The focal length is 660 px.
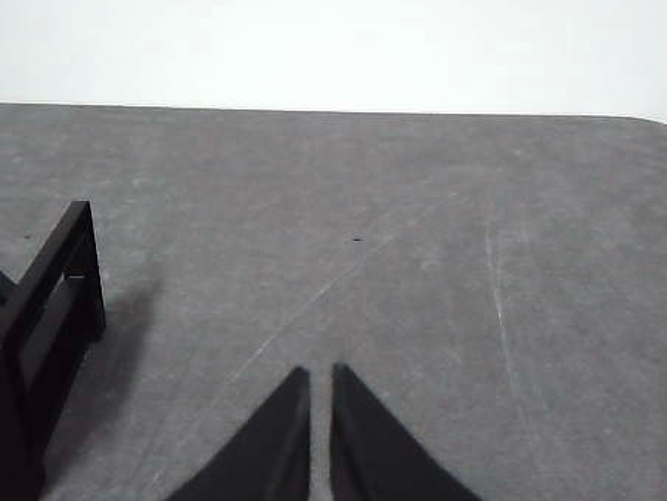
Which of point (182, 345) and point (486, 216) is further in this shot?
point (486, 216)

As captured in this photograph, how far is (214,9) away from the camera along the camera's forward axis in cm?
65.7

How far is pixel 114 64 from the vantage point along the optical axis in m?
0.678

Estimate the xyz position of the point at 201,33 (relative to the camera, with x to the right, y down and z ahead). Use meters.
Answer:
(-0.134, -0.221, 0.667)

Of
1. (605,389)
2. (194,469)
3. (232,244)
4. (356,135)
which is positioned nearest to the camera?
(194,469)

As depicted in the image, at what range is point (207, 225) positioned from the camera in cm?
47.5

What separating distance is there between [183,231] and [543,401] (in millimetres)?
263

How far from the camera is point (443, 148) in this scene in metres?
0.638

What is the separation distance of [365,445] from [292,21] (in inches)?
24.86

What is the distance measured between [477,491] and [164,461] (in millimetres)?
132

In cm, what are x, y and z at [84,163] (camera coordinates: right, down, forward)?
(-21.2, -7.4, 56.1)

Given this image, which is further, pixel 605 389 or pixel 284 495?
pixel 605 389

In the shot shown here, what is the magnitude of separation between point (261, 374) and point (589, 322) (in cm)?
19.5

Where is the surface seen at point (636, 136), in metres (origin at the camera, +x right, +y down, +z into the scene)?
(0.315, -0.118, 0.698)

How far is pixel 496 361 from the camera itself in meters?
0.358

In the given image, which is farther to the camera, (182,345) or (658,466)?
(182,345)

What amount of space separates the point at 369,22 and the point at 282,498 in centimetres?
63.9

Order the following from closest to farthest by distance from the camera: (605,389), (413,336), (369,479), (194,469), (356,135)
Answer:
(369,479) < (194,469) < (605,389) < (413,336) < (356,135)

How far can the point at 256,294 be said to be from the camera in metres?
0.401

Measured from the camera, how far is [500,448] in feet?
0.999

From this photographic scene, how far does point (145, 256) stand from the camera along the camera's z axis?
0.433 m

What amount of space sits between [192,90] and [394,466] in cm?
66.0

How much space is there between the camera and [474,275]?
0.434m
